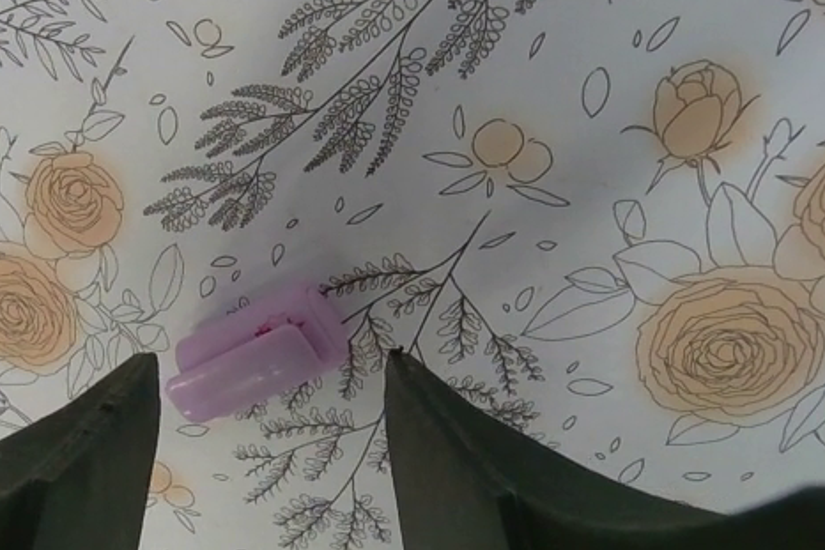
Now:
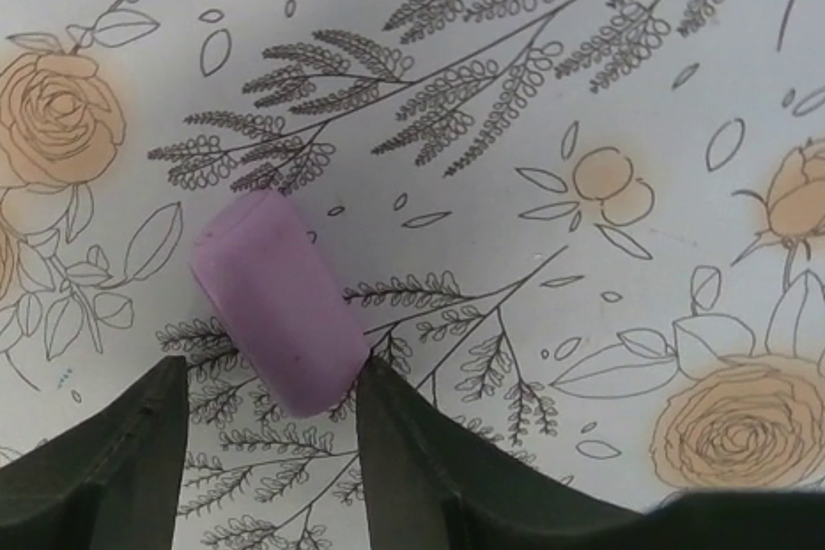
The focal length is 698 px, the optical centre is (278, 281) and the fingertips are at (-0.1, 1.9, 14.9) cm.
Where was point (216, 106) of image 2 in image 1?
[180, 164]
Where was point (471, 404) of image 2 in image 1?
[458, 364]
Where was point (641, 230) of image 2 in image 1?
[551, 182]
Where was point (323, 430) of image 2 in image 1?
[341, 409]
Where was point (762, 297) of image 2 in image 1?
[689, 217]
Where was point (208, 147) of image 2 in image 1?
[183, 196]
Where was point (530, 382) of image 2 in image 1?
[503, 336]
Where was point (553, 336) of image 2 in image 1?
[508, 291]
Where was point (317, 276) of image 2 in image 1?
[294, 279]
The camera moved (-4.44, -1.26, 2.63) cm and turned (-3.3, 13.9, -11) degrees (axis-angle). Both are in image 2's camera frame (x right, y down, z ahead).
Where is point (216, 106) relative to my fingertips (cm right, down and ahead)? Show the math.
In image 1: (180, 164)
Lens distortion: small
With the camera's turn undone = (180, 164) rotated by (3.3, -13.9, 11) degrees = (27, 79)
Shift in x = 27 − 216 = -189 px
Pixels from centre = 27 − 278 = -251 px
Depth = (focal length × move right − pixels from centre × move ahead) ÷ shift = (698 × (-4.44) − (-251) × 2.63) ÷ (-189) = (-3099.12 − (-660.13)) ÷ (-189) = -2438.99 ÷ (-189) = 12.9 cm
Right of the camera = (x − centre x) × depth ÷ focal length = (216 − 278) × 12.9 ÷ 698 = -1.1 cm
Down from the camera = (y − centre y) × depth ÷ focal length = (106 − 281) × 12.9 ÷ 698 = -3.2 cm
From the fingertips = (right, down, depth) − fingertips = (-1.1, -3.2, 12.9) − (-0.1, 1.9, 14.9) = (-1.0, -5.1, -2.0) cm
Between the fingers? no
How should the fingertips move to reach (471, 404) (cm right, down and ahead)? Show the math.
In image 1: (458, 364)
Lens distortion: small
With the camera's turn undone = (458, 364) rotated by (3.3, -13.9, 11) degrees = (271, 337)
Shift in x = 271 − 471 = -200 px
Pixels from centre = 271 − 278 = -7 px
Depth = (focal length × move right − pixels from centre × move ahead) ÷ shift = (698 × (-4.44) − (-7) × 2.63) ÷ (-200) = (-3099.12 − (-18.41)) ÷ (-200) = -3080.71 ÷ (-200) = 15.4 cm
Right of the camera = (x − centre x) × depth ÷ focal length = (471 − 278) × 15.4 ÷ 698 = 4.3 cm
Down from the camera = (y − centre y) × depth ÷ focal length = (404 − 281) × 15.4 ÷ 698 = 2.7 cm
From the fingertips = (right, down, depth) − fingertips = (4.3, 2.7, 15.4) − (-0.1, 1.9, 14.9) = (4.4, 0.8, 0.5) cm
Between the fingers? maybe
